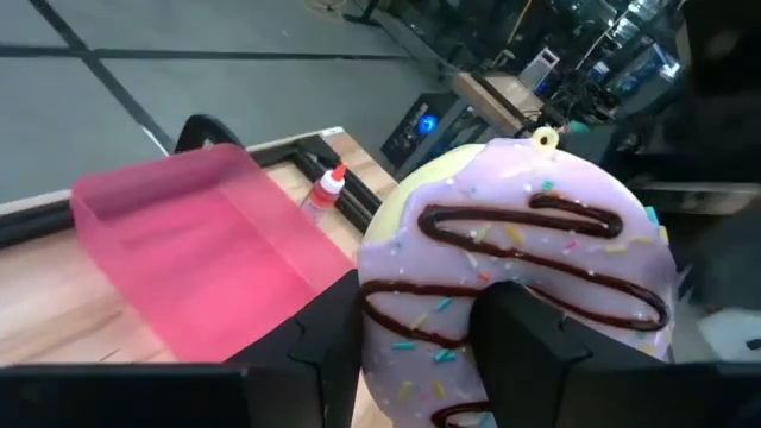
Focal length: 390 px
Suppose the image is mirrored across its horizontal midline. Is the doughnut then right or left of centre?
right
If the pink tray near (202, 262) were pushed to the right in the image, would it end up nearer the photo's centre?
yes
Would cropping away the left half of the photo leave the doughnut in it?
yes
